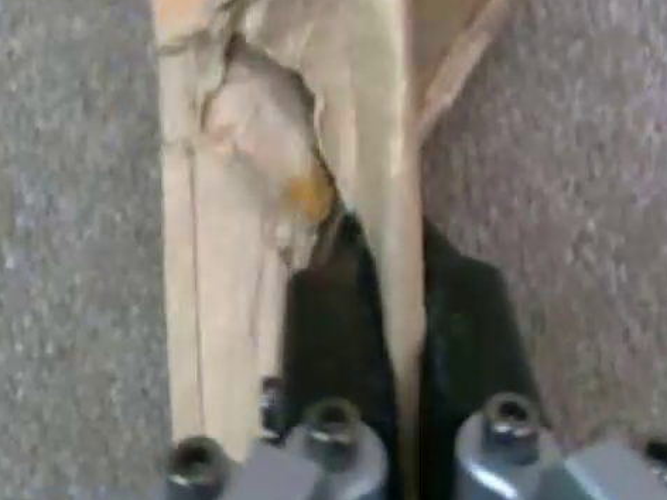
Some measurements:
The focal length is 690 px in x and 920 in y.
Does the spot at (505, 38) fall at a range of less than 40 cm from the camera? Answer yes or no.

Yes

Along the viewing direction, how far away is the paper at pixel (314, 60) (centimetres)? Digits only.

13.0

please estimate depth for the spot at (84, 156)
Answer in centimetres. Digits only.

16.2

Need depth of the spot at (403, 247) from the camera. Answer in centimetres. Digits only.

11.1

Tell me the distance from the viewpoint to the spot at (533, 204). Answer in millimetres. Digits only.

158

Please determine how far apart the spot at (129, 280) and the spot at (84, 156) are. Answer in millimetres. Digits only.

25

